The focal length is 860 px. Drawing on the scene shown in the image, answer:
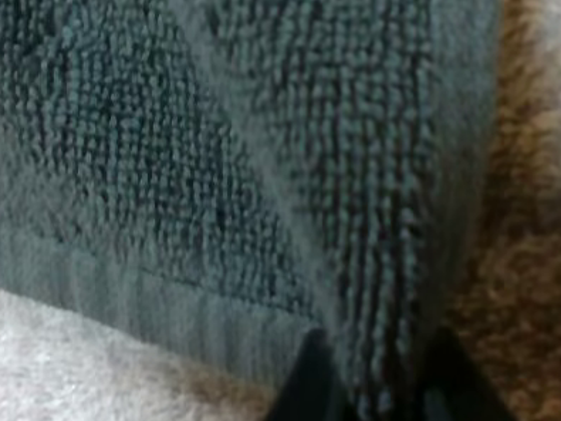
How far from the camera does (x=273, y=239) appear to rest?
0.434 ft

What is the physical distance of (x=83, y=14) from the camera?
14.1cm

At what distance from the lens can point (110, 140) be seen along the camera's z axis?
0.14 meters

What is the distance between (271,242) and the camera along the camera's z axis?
0.434 ft

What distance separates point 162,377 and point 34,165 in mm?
44

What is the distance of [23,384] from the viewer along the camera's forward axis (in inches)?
6.82

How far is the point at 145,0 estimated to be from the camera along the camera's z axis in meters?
0.14

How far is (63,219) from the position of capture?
0.491 ft

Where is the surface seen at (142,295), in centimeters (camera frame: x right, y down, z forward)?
(-2.3, 1.4, 14.7)

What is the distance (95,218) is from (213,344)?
2.9 centimetres

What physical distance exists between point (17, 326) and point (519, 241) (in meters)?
0.10

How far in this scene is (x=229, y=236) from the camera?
0.451 feet

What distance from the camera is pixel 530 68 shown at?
124 millimetres

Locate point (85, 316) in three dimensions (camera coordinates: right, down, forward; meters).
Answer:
(-0.034, 0.018, 0.153)

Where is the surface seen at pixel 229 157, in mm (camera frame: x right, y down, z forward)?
(-8, -8, 134)

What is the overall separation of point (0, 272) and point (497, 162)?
89mm

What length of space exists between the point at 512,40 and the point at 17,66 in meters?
0.08
